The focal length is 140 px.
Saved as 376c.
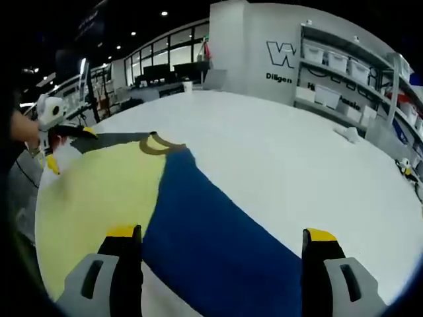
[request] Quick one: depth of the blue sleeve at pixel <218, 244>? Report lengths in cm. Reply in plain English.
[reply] Roughly 13.8 centimetres from the viewpoint.
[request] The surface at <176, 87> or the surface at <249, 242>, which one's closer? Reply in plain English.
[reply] The surface at <249, 242> is closer to the camera.
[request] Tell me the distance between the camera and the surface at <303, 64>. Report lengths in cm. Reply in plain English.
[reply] 150.7 centimetres or so.
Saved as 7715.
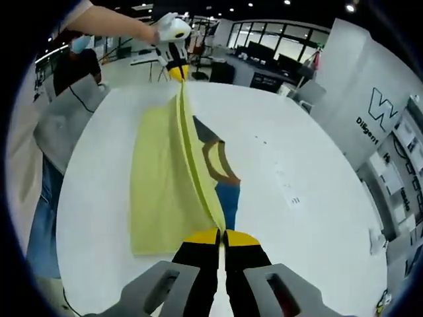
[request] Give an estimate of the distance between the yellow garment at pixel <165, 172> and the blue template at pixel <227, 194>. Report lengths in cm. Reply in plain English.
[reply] Approximately 13.3 centimetres.
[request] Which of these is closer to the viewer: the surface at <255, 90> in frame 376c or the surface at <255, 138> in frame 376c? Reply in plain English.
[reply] That would be the surface at <255, 138> in frame 376c.
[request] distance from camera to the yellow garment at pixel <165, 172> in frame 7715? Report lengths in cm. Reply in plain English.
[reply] The camera is 27.0 centimetres from the yellow garment at pixel <165, 172> in frame 7715.
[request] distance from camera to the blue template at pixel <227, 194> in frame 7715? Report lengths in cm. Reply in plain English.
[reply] 27.6 centimetres, roughly.
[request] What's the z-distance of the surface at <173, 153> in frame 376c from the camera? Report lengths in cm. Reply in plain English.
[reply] Looks like 27.0 centimetres.
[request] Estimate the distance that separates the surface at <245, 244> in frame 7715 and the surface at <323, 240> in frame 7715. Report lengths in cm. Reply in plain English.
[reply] My estimate is 33.1 centimetres.
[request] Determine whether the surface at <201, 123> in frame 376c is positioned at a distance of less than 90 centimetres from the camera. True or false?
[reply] True.
